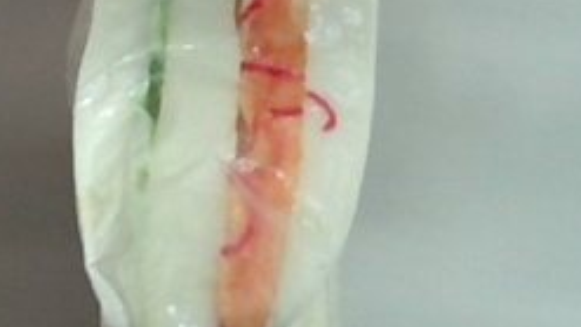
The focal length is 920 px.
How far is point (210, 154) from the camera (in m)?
0.13
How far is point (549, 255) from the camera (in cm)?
32.1
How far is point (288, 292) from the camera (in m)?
0.13
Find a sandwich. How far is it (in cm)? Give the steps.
Location: (226, 74)
Edges: (74, 169), (363, 169)
Size in the image = 363 - 74 = 289 px
Real size ≈ 4.3 cm
Depth = focal length * real size / size in the image = 920 * 4.3 / 289 = 13.7 cm
